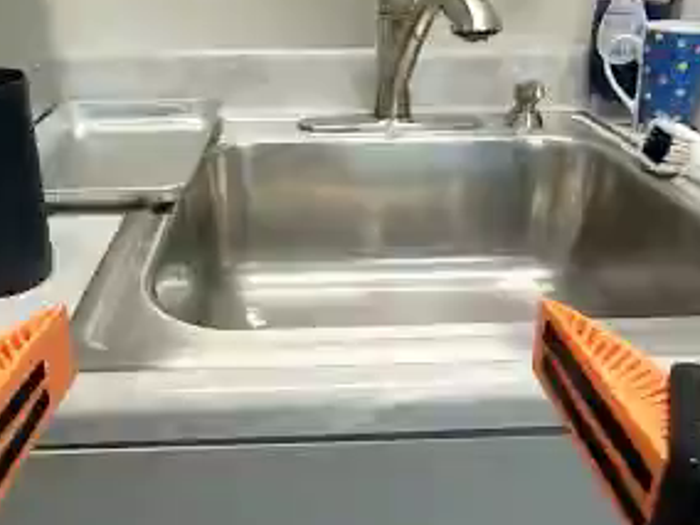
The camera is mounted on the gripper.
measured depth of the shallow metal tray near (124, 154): 716 millimetres.
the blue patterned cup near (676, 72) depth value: 767 millimetres.
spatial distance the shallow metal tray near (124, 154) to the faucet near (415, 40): 394 millimetres.
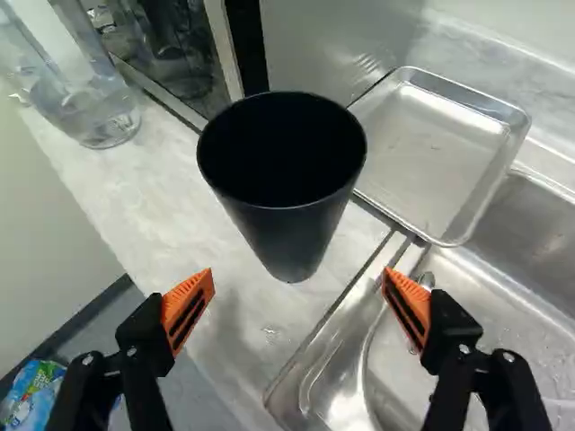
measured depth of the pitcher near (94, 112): 302 millimetres.
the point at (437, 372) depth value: 113 millimetres.
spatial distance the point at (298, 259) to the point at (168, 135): 341 millimetres.
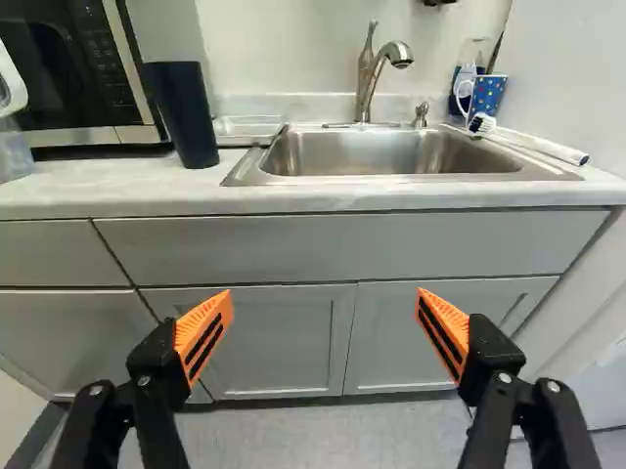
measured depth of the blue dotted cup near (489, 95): 675 millimetres.
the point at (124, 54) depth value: 398 millimetres.
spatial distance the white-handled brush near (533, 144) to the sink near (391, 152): 363 millimetres.
